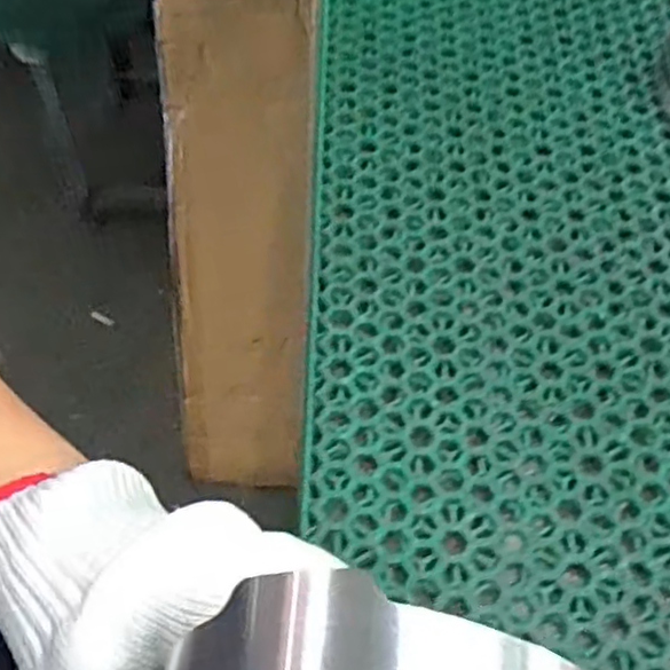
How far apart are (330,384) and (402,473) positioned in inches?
1.82

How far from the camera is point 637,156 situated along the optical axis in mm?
372

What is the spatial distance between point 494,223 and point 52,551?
0.744 ft

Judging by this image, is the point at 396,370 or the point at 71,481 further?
the point at 396,370

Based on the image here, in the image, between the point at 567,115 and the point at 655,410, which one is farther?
the point at 567,115

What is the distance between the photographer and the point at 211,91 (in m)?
0.850

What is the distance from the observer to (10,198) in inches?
49.03

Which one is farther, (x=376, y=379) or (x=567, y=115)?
(x=567, y=115)

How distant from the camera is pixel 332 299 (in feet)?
1.078

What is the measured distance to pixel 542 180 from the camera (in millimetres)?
365

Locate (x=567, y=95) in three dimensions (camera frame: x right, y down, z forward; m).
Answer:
(0.116, -0.118, 0.396)

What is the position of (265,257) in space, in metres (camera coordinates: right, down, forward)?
(-0.075, -0.084, 0.898)

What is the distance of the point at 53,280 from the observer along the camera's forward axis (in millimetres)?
1369

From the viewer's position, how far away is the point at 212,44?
833mm

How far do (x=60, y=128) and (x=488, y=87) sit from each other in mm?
857

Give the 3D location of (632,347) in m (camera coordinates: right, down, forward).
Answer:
(0.120, 0.005, 0.311)

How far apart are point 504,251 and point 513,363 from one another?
0.188 ft

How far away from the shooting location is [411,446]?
0.292 metres

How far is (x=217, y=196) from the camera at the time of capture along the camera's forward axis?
883 millimetres

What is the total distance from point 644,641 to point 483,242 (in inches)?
6.91

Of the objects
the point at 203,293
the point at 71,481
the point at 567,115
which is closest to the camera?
the point at 71,481

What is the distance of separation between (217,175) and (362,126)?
51.8 cm

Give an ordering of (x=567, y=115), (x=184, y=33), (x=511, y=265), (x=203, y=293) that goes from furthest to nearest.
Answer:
(x=203, y=293), (x=184, y=33), (x=567, y=115), (x=511, y=265)
